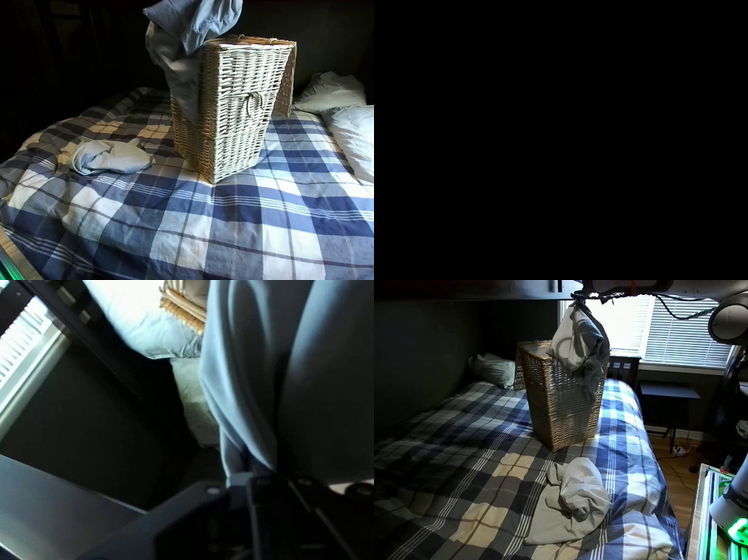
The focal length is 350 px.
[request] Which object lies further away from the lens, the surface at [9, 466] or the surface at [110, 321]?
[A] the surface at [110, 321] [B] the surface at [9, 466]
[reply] [A]
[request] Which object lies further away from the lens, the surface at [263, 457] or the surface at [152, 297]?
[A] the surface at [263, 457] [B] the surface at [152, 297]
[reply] [B]
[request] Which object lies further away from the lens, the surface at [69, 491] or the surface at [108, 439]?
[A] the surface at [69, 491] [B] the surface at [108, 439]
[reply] [B]
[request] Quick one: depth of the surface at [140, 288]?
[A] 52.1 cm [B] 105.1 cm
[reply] [B]
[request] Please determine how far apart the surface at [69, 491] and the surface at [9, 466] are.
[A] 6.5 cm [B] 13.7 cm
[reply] [B]
